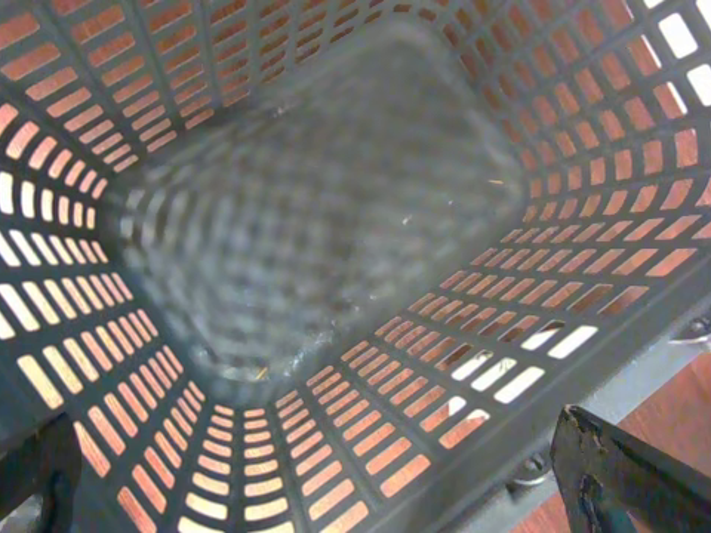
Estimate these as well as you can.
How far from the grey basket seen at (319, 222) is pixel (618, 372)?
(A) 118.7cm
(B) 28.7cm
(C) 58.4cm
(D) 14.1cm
(B) 28.7cm
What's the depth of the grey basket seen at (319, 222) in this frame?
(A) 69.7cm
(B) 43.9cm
(B) 43.9cm
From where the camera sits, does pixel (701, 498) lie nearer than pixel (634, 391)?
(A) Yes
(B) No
(A) Yes
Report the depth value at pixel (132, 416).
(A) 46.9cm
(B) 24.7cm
(B) 24.7cm
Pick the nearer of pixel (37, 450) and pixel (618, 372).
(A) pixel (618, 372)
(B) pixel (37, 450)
(B) pixel (37, 450)
